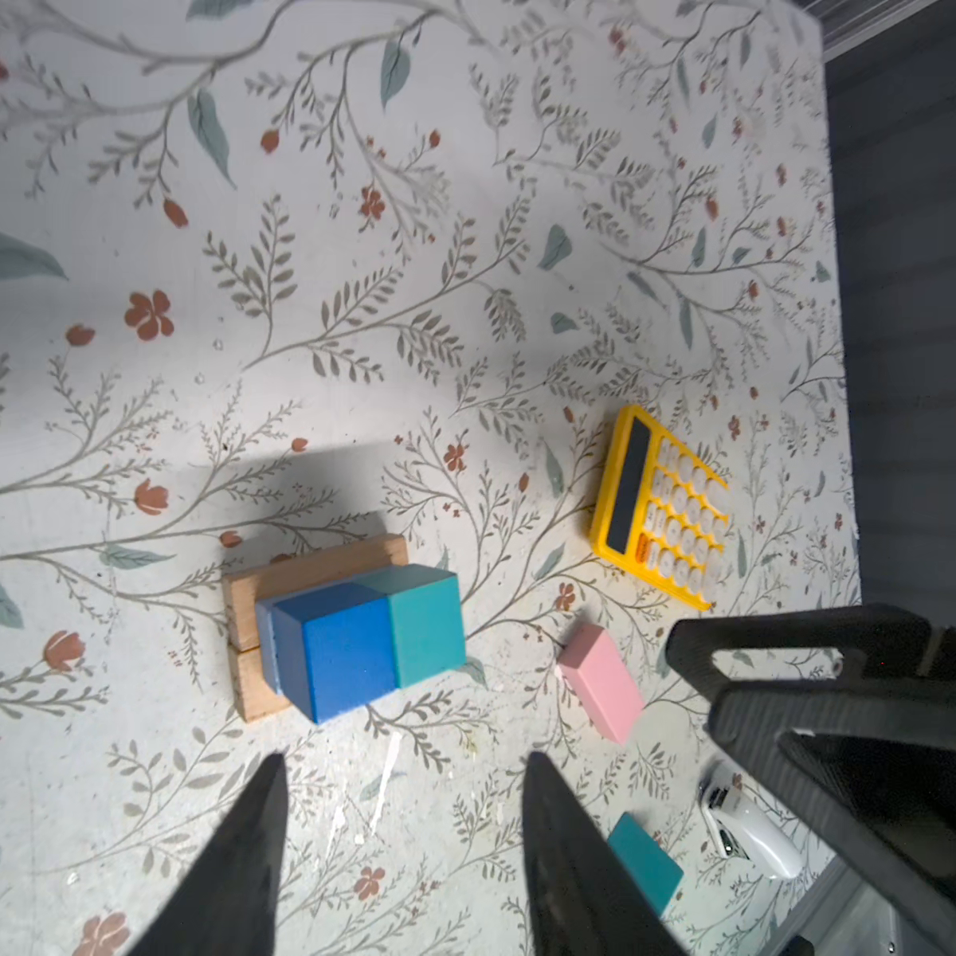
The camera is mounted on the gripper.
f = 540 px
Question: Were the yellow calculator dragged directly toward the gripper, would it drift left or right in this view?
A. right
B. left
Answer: B. left

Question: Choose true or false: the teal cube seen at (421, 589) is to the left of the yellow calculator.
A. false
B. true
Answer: B. true

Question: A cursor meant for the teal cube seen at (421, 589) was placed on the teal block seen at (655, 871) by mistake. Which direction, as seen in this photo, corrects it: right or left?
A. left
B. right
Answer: A. left

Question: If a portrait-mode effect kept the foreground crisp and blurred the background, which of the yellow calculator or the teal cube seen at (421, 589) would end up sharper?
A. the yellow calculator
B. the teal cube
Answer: B. the teal cube

